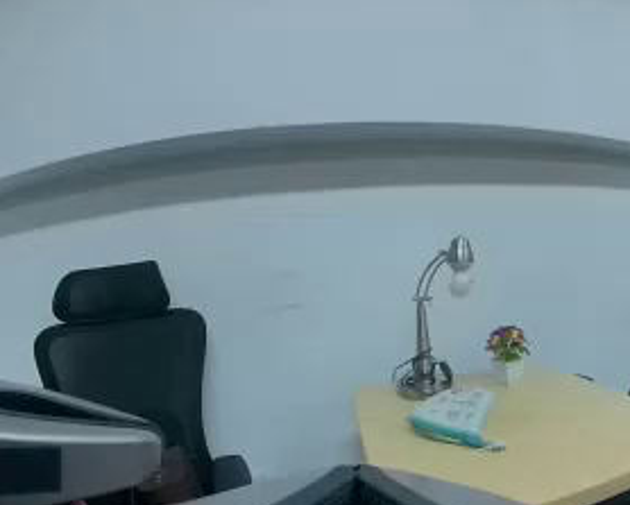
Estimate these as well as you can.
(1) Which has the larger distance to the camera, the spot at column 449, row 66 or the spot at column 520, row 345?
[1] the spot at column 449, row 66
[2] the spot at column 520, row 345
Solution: [1]
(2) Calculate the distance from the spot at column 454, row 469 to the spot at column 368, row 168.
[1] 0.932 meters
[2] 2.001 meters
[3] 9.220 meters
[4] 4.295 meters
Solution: [1]
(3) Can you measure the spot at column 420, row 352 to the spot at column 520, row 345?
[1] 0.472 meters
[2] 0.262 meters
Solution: [2]
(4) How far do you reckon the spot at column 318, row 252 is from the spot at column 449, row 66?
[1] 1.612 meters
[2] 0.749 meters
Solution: [2]
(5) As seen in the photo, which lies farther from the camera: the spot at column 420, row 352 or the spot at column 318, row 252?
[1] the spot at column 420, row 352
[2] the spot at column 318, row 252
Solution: [2]
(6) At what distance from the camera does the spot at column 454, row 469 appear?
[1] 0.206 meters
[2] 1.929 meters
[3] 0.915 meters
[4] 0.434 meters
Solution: [4]
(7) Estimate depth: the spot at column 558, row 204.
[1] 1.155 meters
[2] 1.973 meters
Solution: [1]
